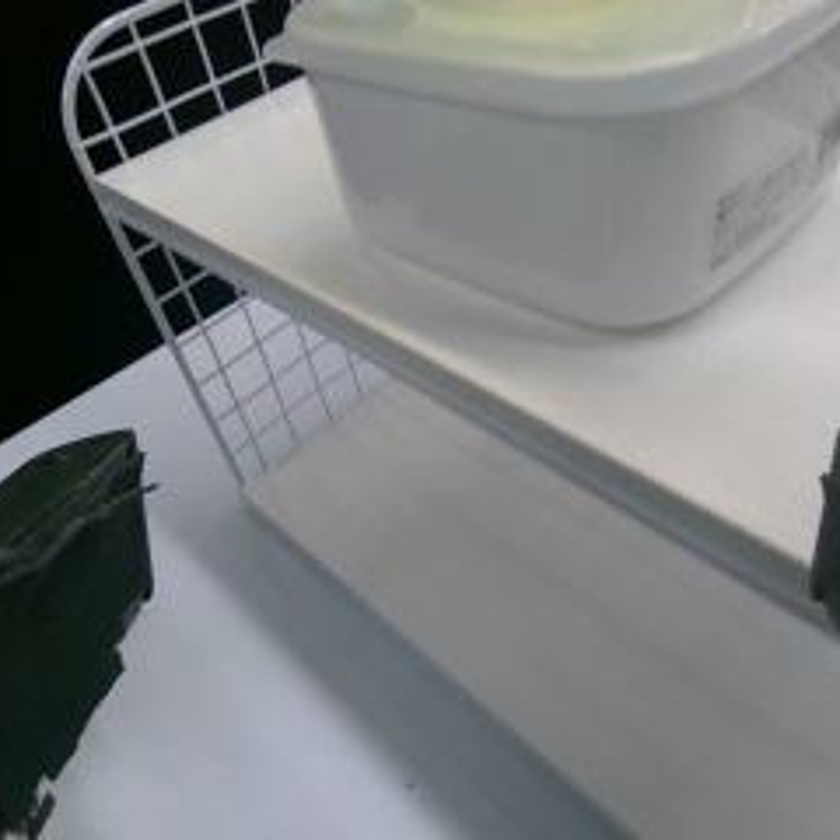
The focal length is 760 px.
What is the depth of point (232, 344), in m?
0.553
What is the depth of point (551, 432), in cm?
16.2
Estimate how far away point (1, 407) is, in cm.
102.7
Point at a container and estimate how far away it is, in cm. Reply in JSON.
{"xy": [589, 145], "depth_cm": 14.2}
